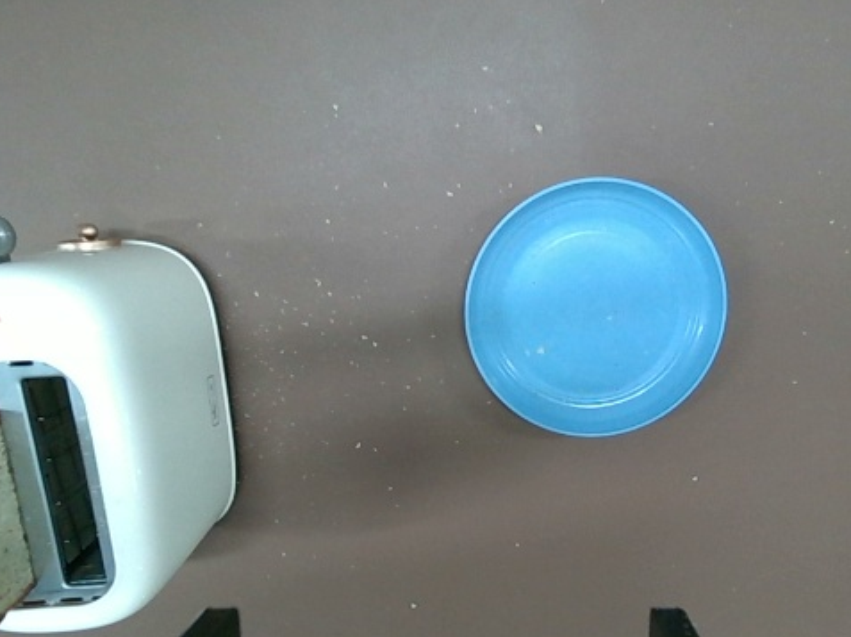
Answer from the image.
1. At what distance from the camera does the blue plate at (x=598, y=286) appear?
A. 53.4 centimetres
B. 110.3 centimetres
A
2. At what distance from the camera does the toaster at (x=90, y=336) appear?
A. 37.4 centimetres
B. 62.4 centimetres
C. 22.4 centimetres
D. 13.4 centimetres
A
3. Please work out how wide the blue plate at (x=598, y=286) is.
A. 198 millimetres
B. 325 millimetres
A
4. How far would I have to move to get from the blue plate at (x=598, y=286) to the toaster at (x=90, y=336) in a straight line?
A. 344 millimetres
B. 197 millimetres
A
